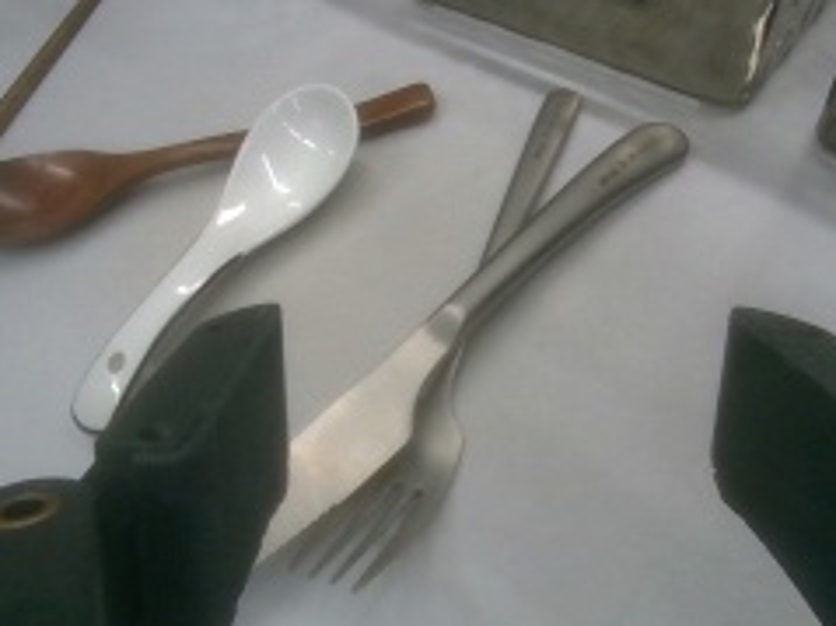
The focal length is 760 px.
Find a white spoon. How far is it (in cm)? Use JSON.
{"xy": [292, 159], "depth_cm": 25.5}
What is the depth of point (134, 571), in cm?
6.9
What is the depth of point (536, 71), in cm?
28.5
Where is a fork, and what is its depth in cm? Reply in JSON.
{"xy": [390, 505], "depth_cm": 19.5}
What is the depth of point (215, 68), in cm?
31.4
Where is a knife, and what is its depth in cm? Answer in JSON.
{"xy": [358, 435], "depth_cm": 19.6}
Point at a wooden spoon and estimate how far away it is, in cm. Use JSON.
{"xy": [19, 201], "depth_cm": 25.9}
